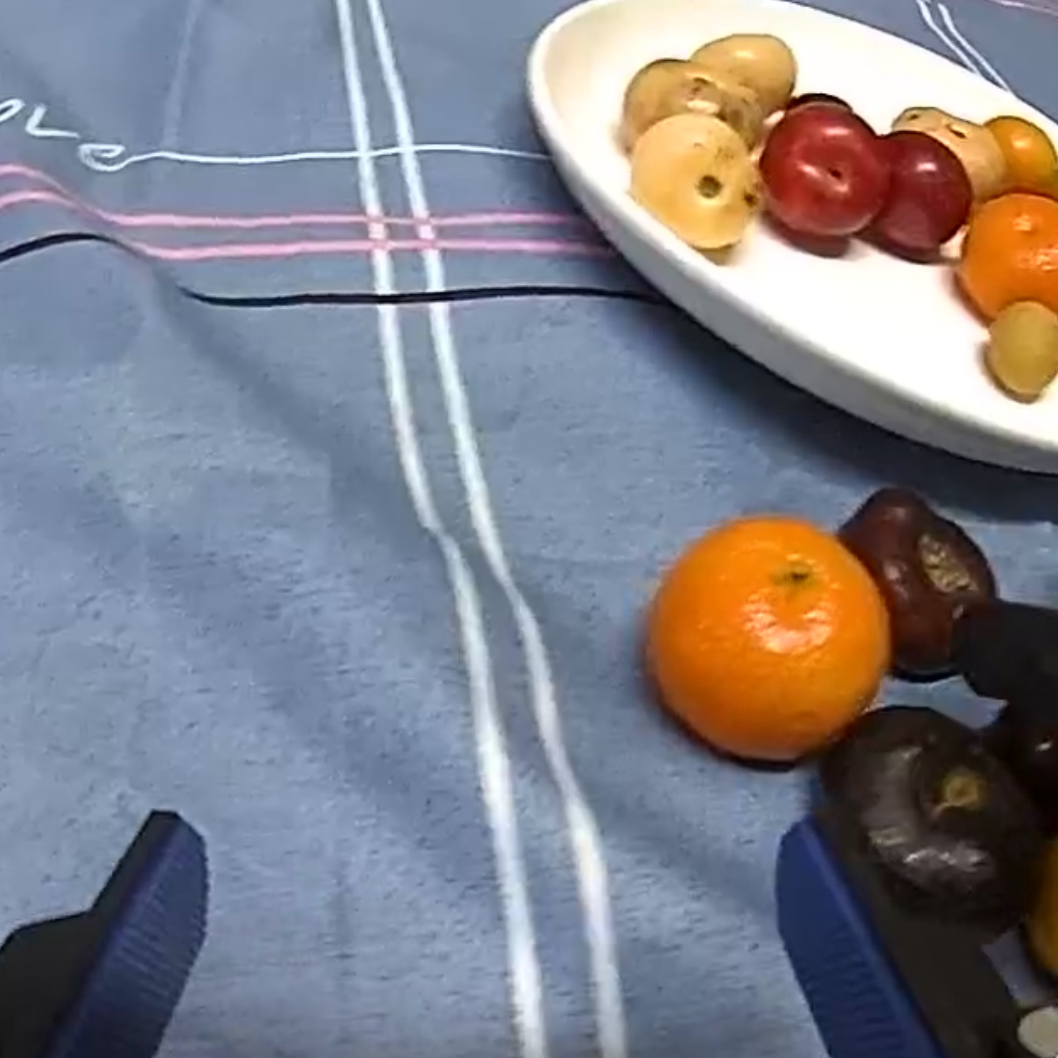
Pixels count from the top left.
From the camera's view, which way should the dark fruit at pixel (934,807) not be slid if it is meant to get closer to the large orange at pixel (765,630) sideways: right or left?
Right
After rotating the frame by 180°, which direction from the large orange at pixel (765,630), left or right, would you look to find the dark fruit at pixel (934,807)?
Left
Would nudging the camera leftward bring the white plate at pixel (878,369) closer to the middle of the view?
No
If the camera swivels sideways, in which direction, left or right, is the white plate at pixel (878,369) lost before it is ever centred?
Left
